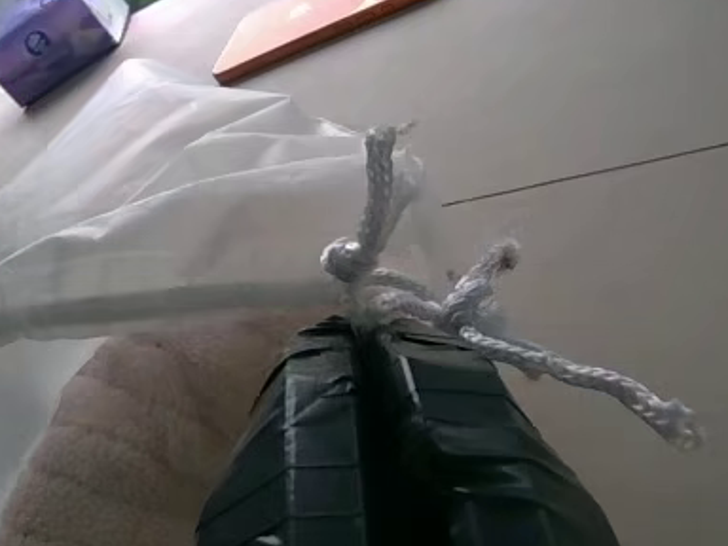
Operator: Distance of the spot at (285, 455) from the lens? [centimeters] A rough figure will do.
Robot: 6
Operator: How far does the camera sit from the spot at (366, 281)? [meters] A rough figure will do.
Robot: 0.10
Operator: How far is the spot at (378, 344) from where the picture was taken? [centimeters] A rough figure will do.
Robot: 8
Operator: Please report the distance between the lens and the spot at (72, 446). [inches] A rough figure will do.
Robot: 5
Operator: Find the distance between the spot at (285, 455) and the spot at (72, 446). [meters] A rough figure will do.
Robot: 0.08
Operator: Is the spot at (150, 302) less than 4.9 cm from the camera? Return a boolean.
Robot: false
